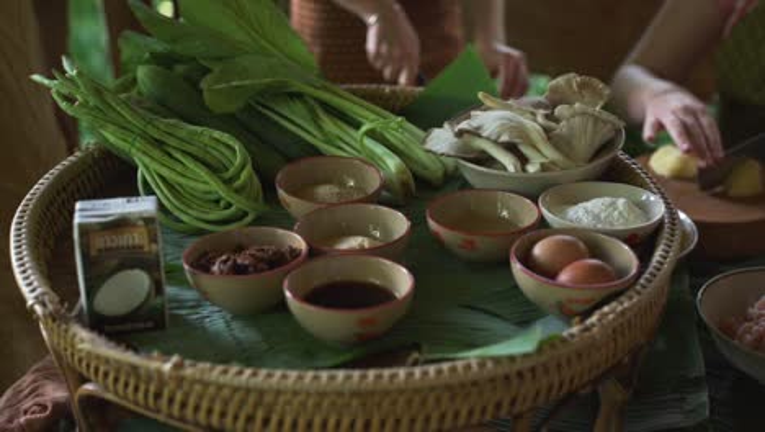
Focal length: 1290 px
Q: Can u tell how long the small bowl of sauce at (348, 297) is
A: 0.11 metres.
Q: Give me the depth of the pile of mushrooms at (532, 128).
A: 1.30 metres.
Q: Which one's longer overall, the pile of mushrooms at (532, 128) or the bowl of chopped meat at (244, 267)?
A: The pile of mushrooms.
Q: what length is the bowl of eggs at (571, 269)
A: 0.11 metres.
